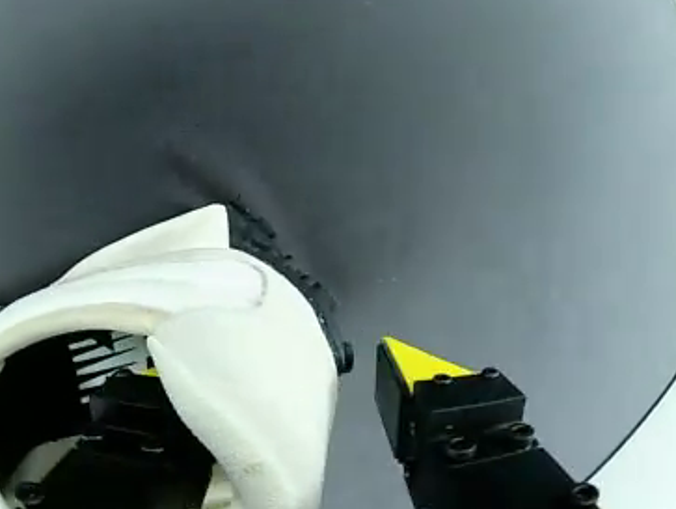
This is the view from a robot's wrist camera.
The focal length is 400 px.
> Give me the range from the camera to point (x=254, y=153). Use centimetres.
16.2 cm.
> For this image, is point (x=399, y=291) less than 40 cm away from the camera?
Yes.
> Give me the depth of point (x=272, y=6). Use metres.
0.155 m.
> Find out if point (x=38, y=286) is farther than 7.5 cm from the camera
Yes.
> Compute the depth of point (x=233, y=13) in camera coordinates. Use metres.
0.150 m.
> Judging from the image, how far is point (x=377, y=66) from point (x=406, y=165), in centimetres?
5.0 cm.
